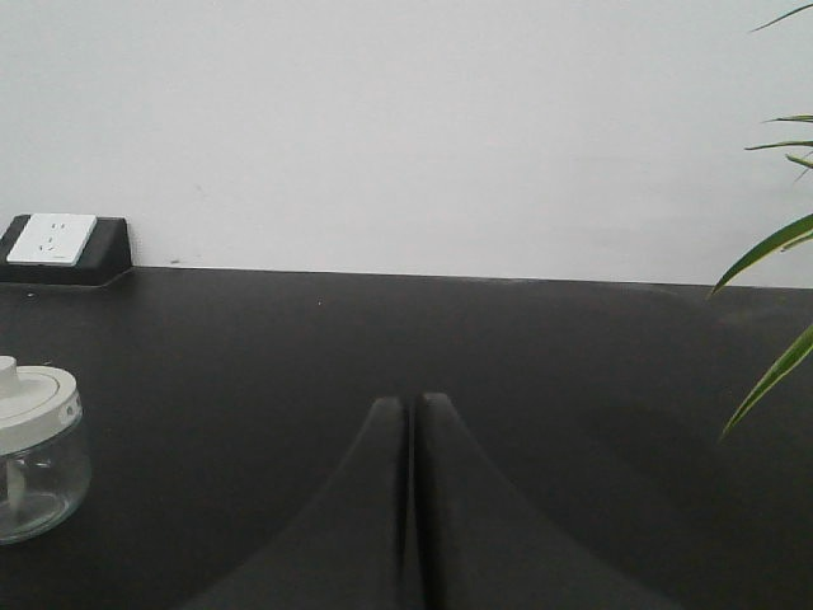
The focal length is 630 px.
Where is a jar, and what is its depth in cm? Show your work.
Location: (34, 453)
Endpoints: (46, 366), (46, 531)
Span in pixels = 531 − 366 = 165 px
Physical span ≈ 9.8 cm
Depth = focal length × physical span / span in pixels = 630 × 9.8 / 165 = 37.4 cm
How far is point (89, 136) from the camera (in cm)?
83.7
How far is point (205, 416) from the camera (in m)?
0.510
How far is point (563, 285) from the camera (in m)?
0.853
